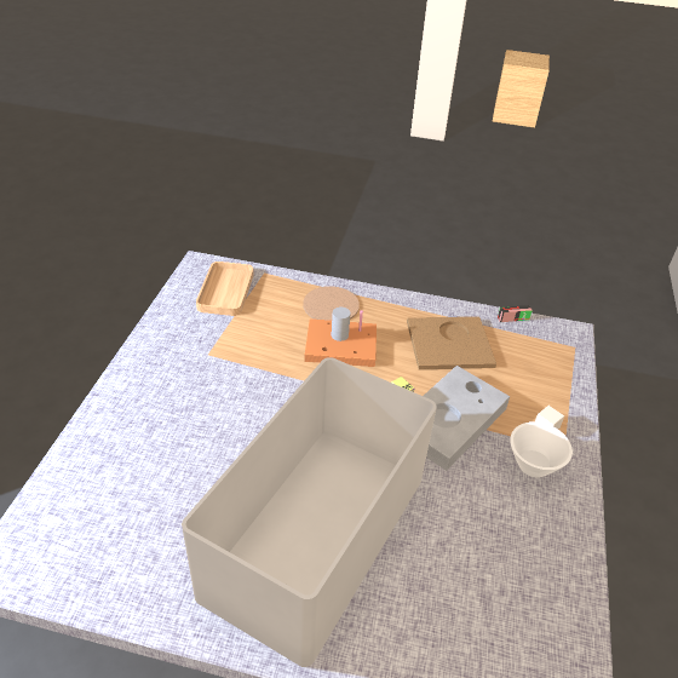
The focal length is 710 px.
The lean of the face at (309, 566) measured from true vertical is 90°.
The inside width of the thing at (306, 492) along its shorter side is 151 mm.
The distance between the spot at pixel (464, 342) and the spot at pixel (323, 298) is 255 mm.
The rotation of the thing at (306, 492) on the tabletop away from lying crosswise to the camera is 60°.
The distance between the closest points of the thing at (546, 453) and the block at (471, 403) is 45 mm.
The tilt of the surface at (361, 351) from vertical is 88°.
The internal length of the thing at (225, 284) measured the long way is 121 mm.
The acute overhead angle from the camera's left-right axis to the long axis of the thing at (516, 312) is 10°.
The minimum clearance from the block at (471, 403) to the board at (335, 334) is 105 mm.
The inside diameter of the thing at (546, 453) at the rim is 75 mm.
